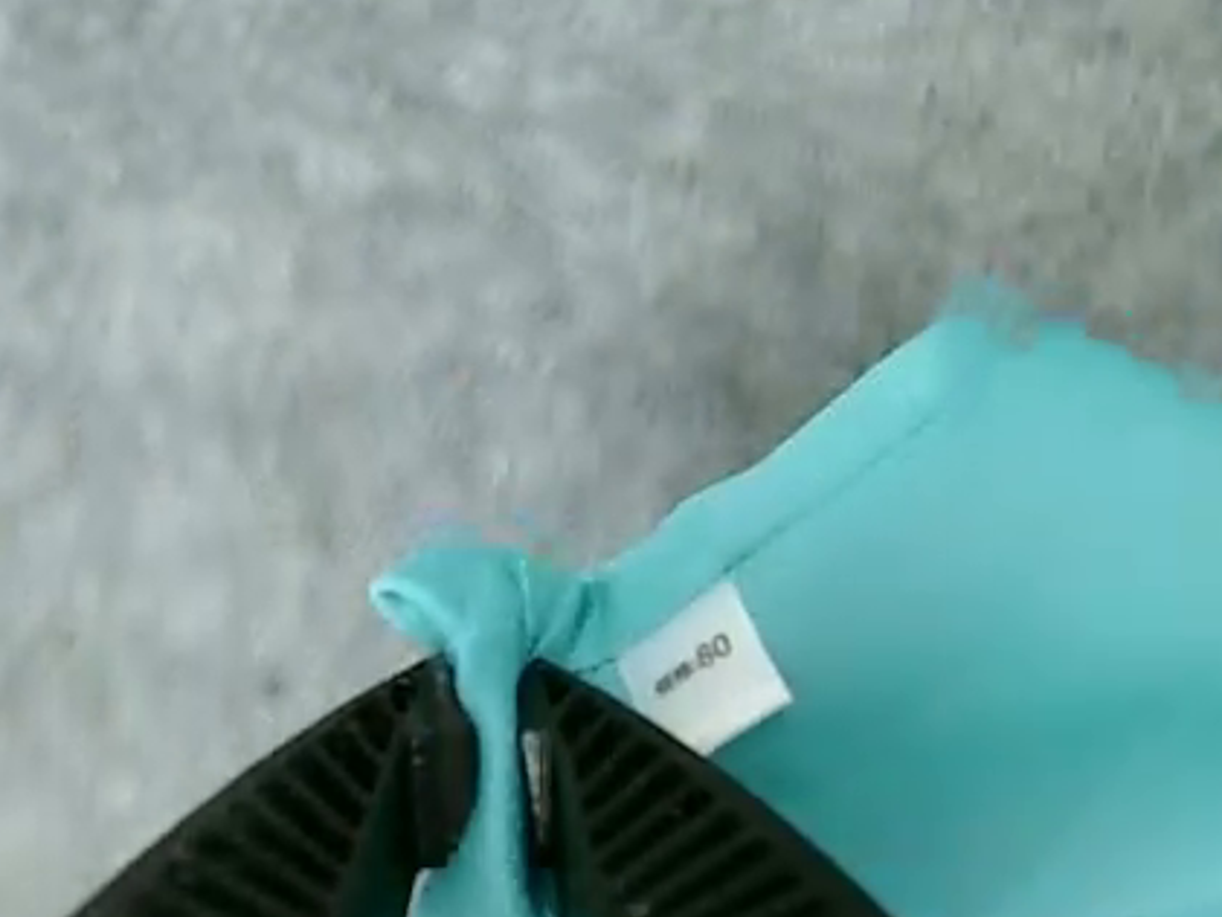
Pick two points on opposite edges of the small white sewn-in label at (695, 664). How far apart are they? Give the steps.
True size ≈ 1.3 cm
Opposite edges: (668, 624), (741, 733)
Apparent size = √((741 − 668)² + (733 − 624)²) = 131 px
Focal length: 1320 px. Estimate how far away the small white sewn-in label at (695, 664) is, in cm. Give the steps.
Depth = focal length × true size ÷ apparent size = 1320 × 1.3 ÷ 131 = 13.1 cm
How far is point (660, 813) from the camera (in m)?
0.105
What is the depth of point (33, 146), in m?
0.147
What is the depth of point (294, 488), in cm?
16.1
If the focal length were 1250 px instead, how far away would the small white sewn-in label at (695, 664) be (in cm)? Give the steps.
Depth = focal length × true size ÷ apparent size = 1250 × 1.3 ÷ 131 = 12.4 cm
